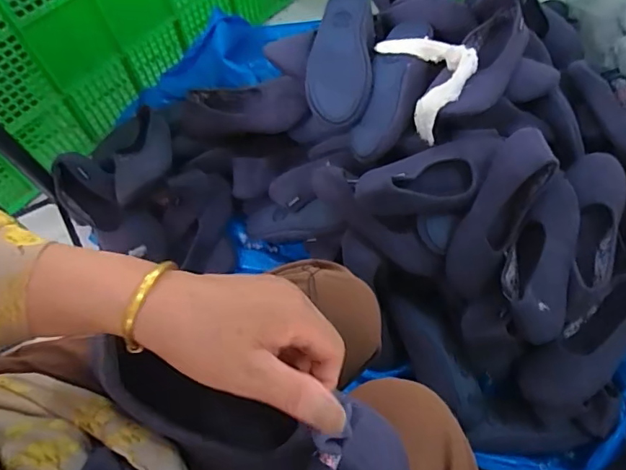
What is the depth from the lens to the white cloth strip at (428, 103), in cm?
75.4
